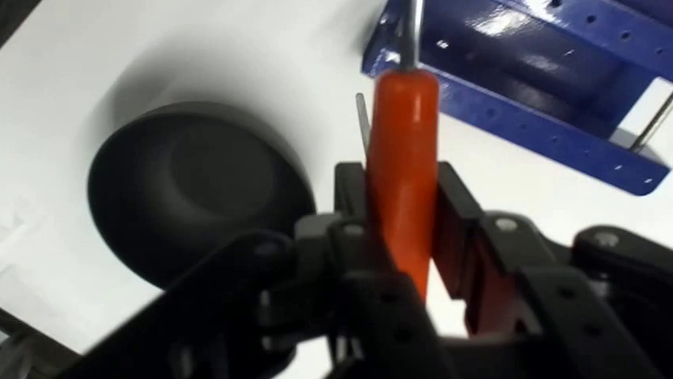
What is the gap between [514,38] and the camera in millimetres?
405

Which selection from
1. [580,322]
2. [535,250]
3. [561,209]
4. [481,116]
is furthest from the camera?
[561,209]

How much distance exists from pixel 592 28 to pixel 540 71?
0.177 feet

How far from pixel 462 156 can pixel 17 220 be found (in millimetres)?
423

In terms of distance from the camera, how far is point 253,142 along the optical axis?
479 millimetres

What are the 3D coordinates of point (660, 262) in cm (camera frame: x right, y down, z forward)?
(6.2, 1.4, 11.5)

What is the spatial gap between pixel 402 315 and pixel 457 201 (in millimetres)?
59

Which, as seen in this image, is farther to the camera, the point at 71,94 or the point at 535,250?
the point at 71,94

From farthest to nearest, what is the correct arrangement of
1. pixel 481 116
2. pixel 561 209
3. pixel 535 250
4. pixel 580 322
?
1. pixel 561 209
2. pixel 481 116
3. pixel 535 250
4. pixel 580 322

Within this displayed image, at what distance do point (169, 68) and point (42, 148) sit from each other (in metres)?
0.148

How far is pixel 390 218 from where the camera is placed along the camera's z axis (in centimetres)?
15.1

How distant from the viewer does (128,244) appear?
1.651 ft

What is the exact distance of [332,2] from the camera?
1.450 ft

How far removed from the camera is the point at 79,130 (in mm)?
506

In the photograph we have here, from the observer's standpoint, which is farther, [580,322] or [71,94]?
[71,94]

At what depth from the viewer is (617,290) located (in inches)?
4.66

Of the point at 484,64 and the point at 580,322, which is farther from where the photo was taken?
the point at 484,64

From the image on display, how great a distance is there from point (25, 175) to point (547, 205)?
469 mm

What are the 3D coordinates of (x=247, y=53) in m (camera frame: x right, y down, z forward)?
(-0.072, -0.109, 0.465)

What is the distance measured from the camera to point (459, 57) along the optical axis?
0.414m

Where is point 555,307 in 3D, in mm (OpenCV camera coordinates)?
(34, 18, 93)

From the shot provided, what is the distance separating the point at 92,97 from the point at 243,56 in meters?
0.139

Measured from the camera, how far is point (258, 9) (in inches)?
17.67
